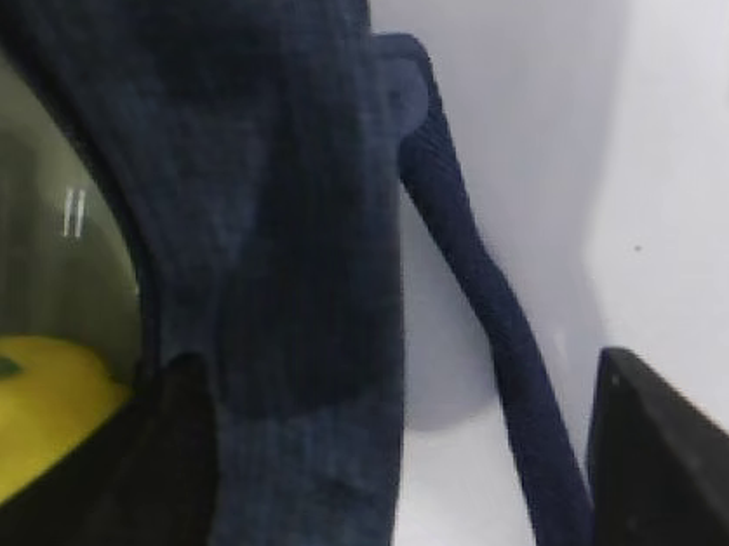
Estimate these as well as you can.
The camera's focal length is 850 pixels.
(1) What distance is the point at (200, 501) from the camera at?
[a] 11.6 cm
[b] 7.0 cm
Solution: a
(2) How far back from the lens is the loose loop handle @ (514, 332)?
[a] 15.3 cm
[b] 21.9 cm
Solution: b
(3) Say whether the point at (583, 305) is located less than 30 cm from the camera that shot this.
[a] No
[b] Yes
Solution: b
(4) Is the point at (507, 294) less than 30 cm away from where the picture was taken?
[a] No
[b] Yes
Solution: b
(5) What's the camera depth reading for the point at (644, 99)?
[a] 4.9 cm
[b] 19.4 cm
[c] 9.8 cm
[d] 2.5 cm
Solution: b
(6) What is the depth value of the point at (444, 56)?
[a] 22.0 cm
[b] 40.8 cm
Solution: a
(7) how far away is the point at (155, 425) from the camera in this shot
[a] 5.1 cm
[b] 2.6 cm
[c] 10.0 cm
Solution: c
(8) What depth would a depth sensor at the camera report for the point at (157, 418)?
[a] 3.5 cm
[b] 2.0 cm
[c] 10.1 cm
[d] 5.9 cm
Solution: c
